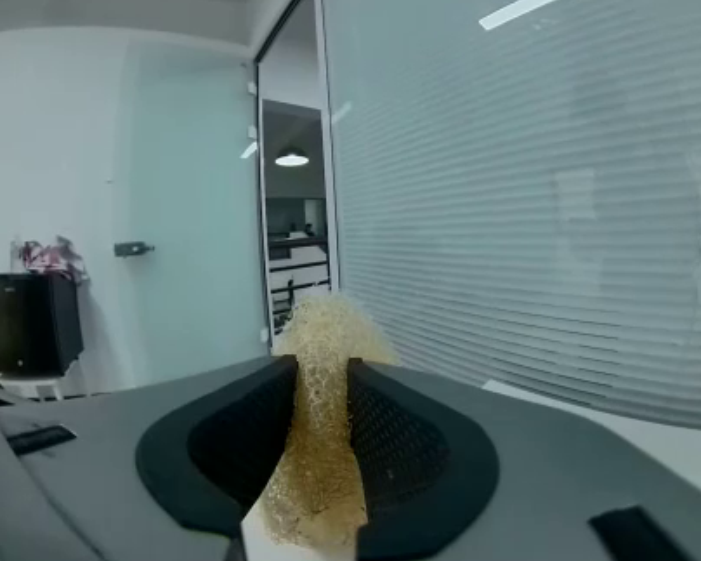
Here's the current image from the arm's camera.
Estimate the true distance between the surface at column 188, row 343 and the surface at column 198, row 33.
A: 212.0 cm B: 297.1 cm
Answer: A
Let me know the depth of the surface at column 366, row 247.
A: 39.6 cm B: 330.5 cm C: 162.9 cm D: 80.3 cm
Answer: D
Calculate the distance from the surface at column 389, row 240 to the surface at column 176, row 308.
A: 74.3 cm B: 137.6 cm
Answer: B
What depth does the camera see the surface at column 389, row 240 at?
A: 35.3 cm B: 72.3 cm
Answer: B
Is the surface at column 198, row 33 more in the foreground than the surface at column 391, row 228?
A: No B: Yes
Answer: A
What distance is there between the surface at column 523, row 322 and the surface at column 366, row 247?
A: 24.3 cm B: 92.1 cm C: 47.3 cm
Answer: C
